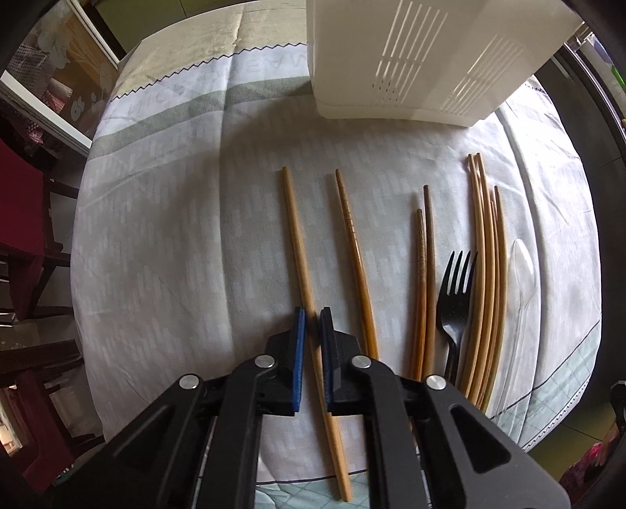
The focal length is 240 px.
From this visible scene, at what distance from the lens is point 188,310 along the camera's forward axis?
12.8cm

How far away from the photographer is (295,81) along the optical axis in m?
0.146

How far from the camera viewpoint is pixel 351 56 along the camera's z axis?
84 mm

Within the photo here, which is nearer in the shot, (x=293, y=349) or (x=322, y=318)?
(x=293, y=349)

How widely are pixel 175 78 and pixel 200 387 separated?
0.236m

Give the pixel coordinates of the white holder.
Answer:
[411, 59]

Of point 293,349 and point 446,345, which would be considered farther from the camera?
point 446,345

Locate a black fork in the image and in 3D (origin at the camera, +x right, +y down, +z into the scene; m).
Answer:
(454,298), at (0.088, 0.025, 0.129)

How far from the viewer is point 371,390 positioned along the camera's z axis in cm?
6.5

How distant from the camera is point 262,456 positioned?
118 millimetres

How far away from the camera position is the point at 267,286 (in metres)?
0.130

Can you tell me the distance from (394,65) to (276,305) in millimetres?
144

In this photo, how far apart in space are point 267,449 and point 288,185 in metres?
0.169

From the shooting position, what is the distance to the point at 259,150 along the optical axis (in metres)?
0.138

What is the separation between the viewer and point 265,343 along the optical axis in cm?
12.7

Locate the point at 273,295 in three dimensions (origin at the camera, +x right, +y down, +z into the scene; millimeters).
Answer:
(-21, 21, 130)

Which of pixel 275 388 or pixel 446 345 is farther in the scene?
pixel 446 345

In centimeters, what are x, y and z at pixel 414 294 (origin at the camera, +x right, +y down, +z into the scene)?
(6.0, 2.2, 13.1)

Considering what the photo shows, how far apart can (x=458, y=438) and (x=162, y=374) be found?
0.162 m
